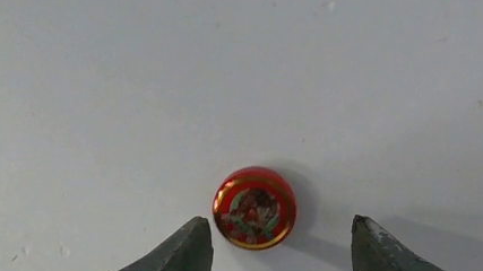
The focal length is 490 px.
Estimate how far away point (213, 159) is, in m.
0.152
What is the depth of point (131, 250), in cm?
16.1
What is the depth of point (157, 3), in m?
0.140
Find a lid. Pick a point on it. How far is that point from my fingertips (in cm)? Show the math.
Where the fingertips would meet: pixel (280, 227), depth ≈ 14.9 cm
Lid: pixel (252, 206), depth ≈ 14.8 cm
Ahead = object depth - fingertip depth = 14.8 - 14.9 = -0.1 cm
Right of the fingertips ≈ -0.8 cm
Down from the fingertips ≈ -0.7 cm
Straight-line distance = √(ahead² + right² + down²) = √((-0.1)² + (-0.8)² + (-0.7)²) = 1.1 cm
